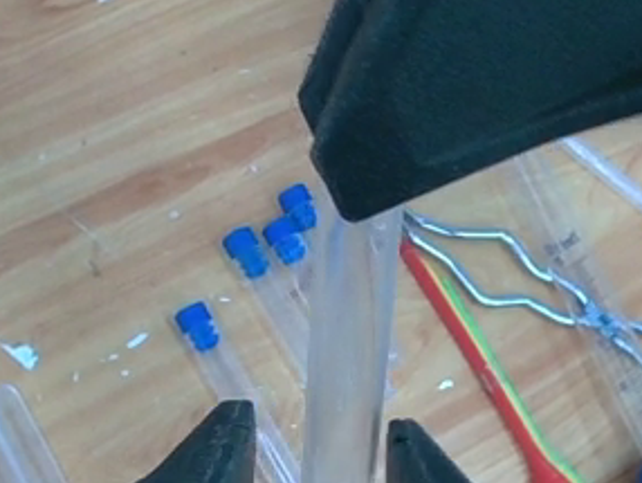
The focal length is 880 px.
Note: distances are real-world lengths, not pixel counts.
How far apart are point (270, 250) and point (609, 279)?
0.511 ft

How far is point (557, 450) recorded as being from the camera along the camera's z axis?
1.178ft

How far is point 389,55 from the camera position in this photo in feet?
0.350

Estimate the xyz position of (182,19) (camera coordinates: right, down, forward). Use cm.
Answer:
(-6.0, -9.5, 38.9)

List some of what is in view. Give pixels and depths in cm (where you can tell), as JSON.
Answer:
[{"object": "red-handled spatula", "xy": [501, 396], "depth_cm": 35.7}, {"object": "clear uncapped test tube", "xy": [353, 365]}]

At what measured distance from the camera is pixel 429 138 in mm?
112

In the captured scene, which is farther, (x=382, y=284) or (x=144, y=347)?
(x=144, y=347)

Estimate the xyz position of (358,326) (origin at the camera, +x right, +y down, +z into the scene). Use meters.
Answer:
(0.006, 0.014, 0.142)

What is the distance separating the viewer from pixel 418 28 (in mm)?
106

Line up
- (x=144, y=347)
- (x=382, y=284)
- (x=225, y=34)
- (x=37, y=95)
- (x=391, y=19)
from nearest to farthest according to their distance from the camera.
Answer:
(x=391, y=19), (x=382, y=284), (x=144, y=347), (x=37, y=95), (x=225, y=34)

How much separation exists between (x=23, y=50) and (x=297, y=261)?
0.142m

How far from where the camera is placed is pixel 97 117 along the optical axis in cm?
36.3

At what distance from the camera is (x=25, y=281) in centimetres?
33.2

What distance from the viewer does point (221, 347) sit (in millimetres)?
340

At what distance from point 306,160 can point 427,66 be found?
0.273 m

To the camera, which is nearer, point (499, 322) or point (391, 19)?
point (391, 19)

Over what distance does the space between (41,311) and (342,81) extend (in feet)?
0.807

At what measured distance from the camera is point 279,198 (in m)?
0.363
